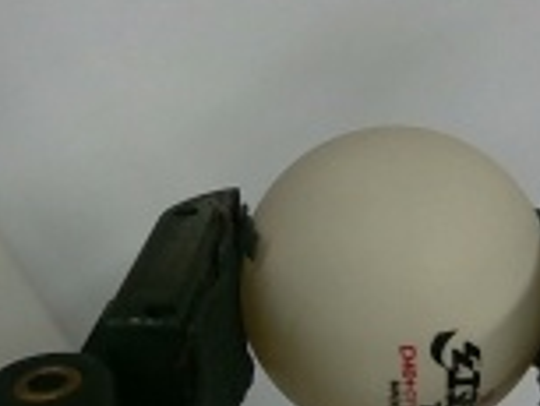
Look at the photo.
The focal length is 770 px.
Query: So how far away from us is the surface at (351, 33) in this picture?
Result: 27.8cm
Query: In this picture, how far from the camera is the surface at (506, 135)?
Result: 25.9cm
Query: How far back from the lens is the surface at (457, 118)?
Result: 26.3cm
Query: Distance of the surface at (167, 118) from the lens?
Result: 27.5cm
